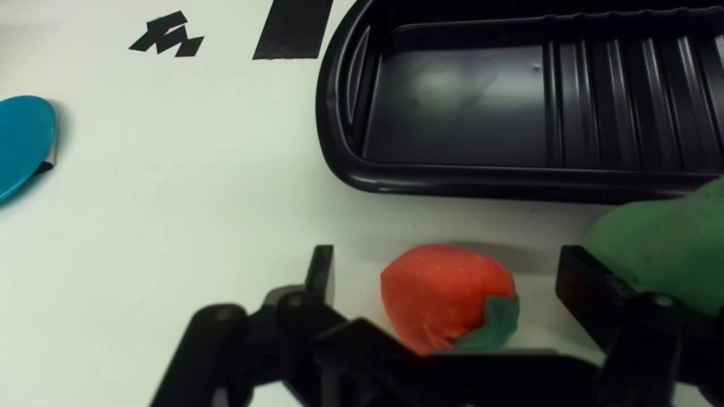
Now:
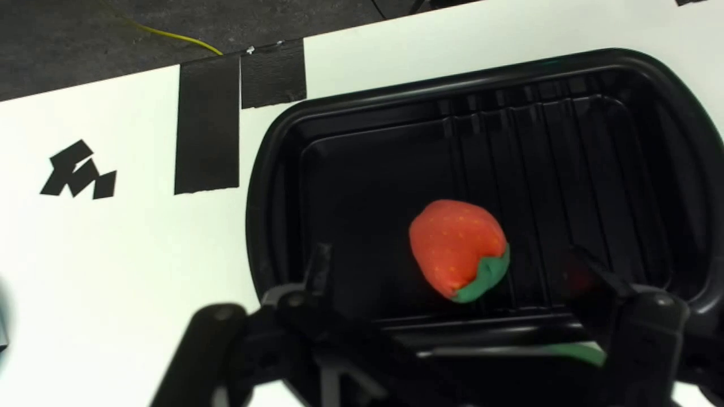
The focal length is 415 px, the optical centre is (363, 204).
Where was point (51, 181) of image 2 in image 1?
[142, 40]
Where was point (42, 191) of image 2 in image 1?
[130, 47]
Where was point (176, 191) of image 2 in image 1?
[256, 56]
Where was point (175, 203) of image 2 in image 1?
[253, 67]
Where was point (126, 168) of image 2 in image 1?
[214, 35]
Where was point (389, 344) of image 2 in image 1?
on the gripper
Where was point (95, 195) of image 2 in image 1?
[178, 54]
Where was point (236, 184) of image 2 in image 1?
[315, 56]
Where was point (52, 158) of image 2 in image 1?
[149, 23]
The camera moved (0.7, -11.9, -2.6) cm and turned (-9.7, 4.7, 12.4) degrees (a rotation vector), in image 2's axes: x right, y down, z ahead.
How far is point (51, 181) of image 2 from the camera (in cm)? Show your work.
Match in image 1: (142, 40)
Lens distortion: small
Without the rotation = (142, 40) rotated by (9.7, -4.7, -12.4) degrees = (33, 5)
Disparity in y = 5 − 181 = -176 px
Pixels from centre = 5 − 204 = -199 px
Depth = (focal length × move down − pixels from centre × move ahead) ÷ disparity = (415 × (-11.9) − (-199) × (-2.6)) ÷ (-176) = (-4938.5 − 517.4) ÷ (-176) = -5455.9 ÷ (-176) = 31.0 cm
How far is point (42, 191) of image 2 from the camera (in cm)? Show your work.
Match in image 1: (130, 47)
Lens distortion: small
Without the rotation = (130, 47) rotated by (9.7, -4.7, -12.4) degrees = (22, 16)
Disparity in y = 16 − 191 = -175 px
Pixels from centre = 16 − 204 = -188 px
Depth = (focal length × move down − pixels from centre × move ahead) ÷ disparity = (415 × (-11.9) − (-188) × (-2.6)) ÷ (-175) = (-4938.5 − 488.8) ÷ (-175) = -5427.3 ÷ (-175) = 31.0 cm
